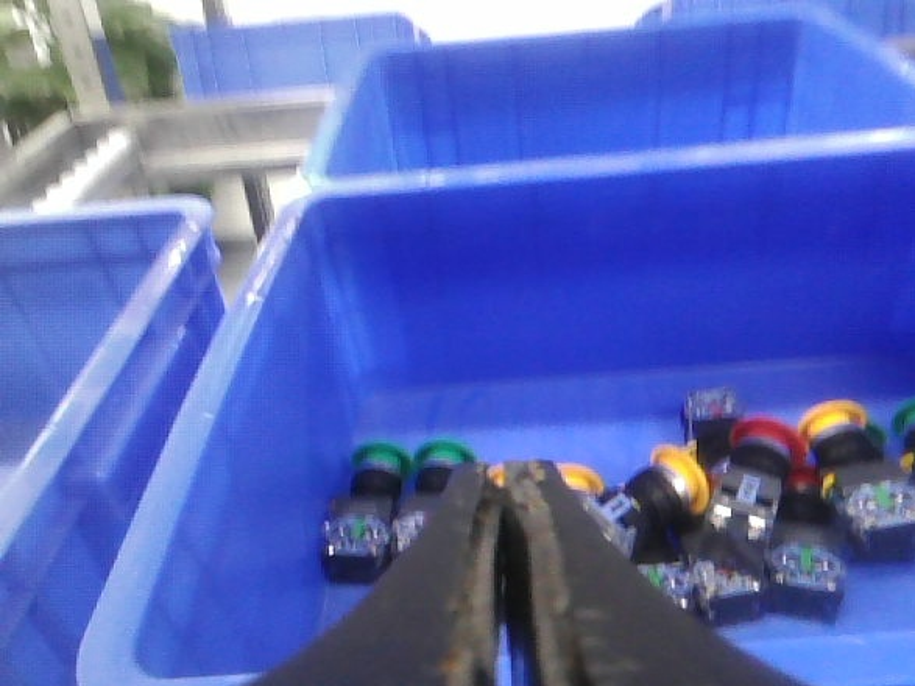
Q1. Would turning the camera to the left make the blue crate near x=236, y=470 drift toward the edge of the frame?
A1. no

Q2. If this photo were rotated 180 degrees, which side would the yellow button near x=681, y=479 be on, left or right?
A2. left

